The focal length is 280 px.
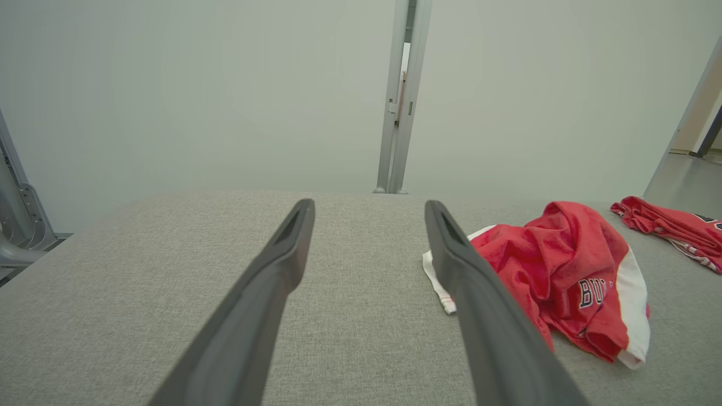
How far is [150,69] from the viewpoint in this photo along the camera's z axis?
65.2 centimetres

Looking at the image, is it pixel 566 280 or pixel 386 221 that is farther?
pixel 386 221

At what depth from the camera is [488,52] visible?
2.301ft

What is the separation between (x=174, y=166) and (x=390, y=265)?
732mm

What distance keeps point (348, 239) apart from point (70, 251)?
34.3 centimetres

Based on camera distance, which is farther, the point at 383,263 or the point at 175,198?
the point at 175,198

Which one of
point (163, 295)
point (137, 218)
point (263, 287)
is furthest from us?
point (137, 218)

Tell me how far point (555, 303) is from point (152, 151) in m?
0.924

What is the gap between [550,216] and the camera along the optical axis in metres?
0.281

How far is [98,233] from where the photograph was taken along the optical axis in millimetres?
354

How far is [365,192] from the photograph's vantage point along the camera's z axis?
85.8 centimetres

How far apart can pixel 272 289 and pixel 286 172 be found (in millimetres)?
765

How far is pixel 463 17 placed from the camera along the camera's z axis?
663 mm

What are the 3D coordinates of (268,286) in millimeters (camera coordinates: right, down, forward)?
(-23, 23, 69)

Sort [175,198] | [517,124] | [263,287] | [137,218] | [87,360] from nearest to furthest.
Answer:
[263,287]
[87,360]
[137,218]
[175,198]
[517,124]

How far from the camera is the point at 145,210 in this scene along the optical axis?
0.413 metres

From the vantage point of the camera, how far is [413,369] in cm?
21.7

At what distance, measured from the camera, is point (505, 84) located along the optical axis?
74.2cm

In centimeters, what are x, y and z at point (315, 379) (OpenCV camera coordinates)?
(-3.5, 14.0, 20.4)

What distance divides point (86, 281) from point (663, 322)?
60.8 cm

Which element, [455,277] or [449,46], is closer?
[455,277]

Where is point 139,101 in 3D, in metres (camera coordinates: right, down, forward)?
(-0.565, -0.237, 0.679)

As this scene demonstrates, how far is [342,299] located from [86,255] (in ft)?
1.028
